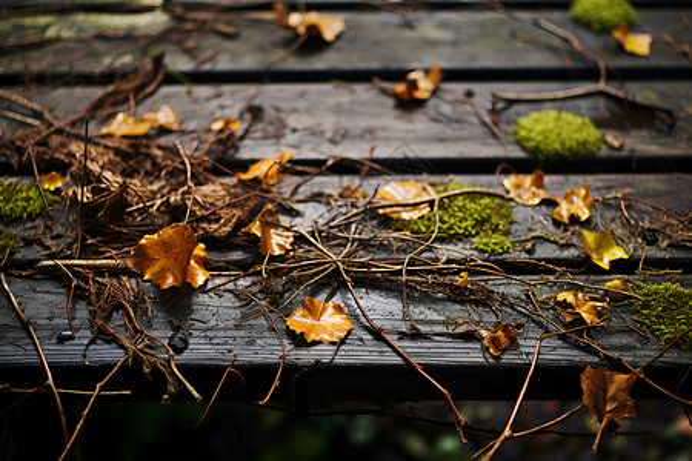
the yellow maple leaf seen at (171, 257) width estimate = 5.6 centimeters
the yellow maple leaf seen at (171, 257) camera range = 43.7 centimeters
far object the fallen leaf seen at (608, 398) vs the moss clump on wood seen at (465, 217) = the moss clump on wood
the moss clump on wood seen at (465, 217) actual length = 10.3 centimeters
